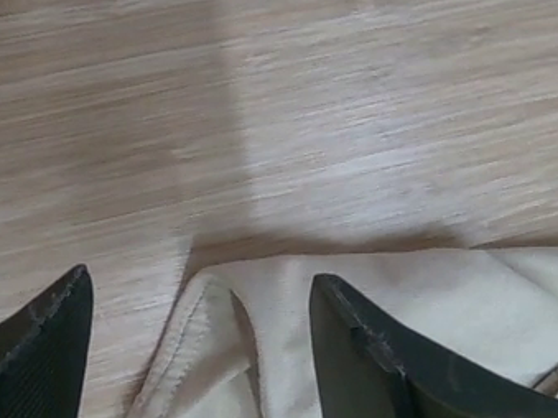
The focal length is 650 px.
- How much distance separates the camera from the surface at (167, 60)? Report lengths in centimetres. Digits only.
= 18
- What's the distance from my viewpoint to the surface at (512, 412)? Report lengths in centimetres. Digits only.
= 7
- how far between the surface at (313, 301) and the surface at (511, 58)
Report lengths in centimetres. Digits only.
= 12
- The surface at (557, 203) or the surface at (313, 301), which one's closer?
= surface at (313, 301)
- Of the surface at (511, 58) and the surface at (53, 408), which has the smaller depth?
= surface at (53, 408)
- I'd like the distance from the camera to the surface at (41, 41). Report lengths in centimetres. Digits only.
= 17
